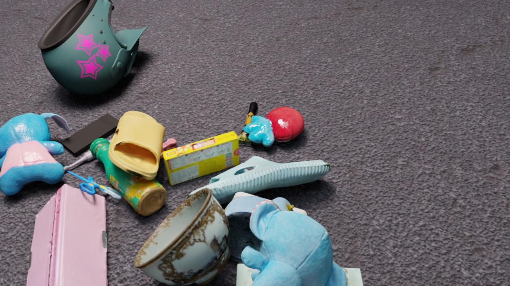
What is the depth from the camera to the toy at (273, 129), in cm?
93.9
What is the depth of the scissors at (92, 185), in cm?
86.1
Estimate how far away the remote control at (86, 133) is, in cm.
100.4
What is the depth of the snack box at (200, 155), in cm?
87.8
